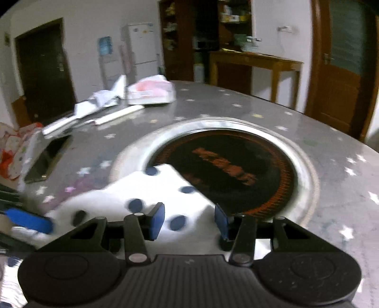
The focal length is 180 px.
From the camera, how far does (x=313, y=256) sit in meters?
0.047

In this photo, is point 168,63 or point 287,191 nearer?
point 287,191

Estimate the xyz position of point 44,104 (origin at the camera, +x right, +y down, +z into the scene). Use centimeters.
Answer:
(-277.3, -115.0, 234.8)

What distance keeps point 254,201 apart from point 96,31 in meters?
3.829

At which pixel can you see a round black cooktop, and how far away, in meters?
(237, 166), 0.257 meters

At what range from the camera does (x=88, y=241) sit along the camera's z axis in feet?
0.201

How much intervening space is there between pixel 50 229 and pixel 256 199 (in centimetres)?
24.0

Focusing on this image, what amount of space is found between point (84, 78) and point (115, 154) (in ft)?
11.407

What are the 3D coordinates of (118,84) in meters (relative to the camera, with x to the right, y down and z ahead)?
(-0.267, -0.298, 0.572)

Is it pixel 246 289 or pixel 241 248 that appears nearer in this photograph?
pixel 246 289

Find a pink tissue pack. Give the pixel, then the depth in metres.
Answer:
(151,92), 0.439 metres

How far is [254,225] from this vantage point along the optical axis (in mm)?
80

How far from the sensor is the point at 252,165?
0.256 metres

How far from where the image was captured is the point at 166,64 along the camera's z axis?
347.4 centimetres

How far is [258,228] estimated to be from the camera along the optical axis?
0.279 feet

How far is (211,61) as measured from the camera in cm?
160.5

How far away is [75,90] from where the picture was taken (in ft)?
8.802

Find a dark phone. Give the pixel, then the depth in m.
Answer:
(45, 161), 0.285 m

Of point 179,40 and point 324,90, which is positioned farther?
point 179,40

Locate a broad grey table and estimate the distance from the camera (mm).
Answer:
(272, 114), 406 mm

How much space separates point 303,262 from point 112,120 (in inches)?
18.86
